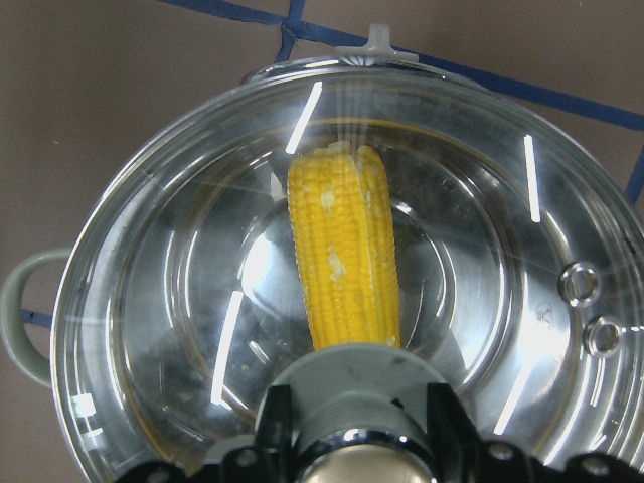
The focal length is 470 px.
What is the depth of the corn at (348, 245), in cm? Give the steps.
True size ≈ 5.0 cm
Edge pixels: (295, 252), (393, 241)
Size in pixels = √((393 − 295)² + (252 − 241)²) = 99 px
Distance = focal length × true size / size in pixels = 470 × 5.0 / 99 = 23.7 cm
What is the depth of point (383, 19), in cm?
28.7
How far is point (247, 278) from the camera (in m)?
0.28
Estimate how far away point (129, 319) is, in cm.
22.3
